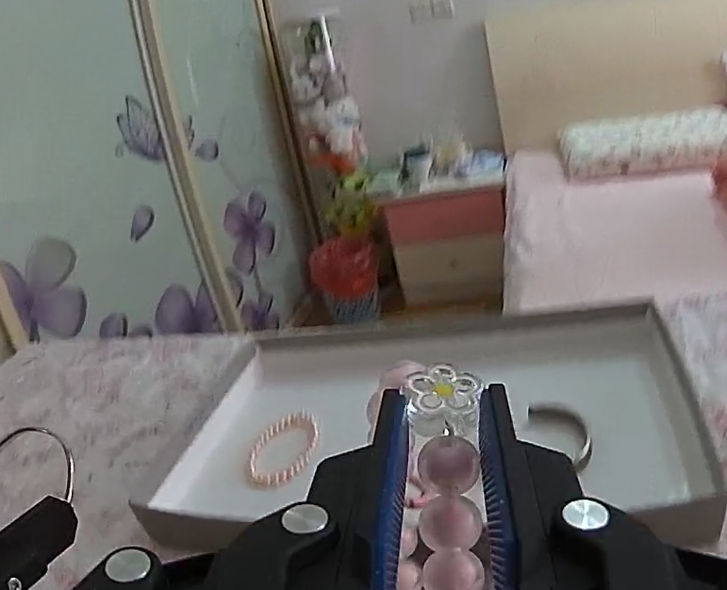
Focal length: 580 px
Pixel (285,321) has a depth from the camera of two hundred twenty-six centimetres.
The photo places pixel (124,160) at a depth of one hundred forty-eight centimetres.
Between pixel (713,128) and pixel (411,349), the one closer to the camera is pixel (411,349).
